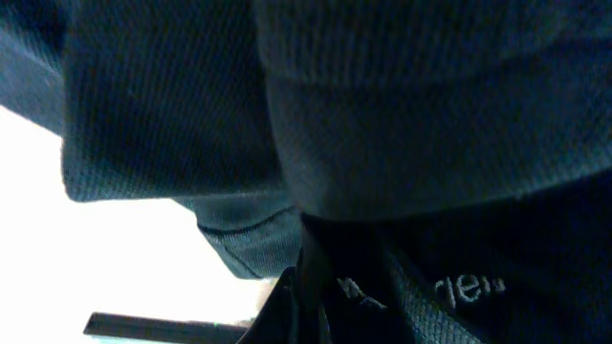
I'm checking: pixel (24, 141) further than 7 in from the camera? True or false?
False
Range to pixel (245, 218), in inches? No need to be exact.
I'd estimate 4 in.
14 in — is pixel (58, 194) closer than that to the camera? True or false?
True
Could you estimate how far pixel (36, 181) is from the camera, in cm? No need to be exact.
14 cm.
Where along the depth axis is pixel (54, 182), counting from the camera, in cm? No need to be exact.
Roughly 14 cm.
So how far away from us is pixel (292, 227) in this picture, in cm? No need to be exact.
Close to 11 cm.
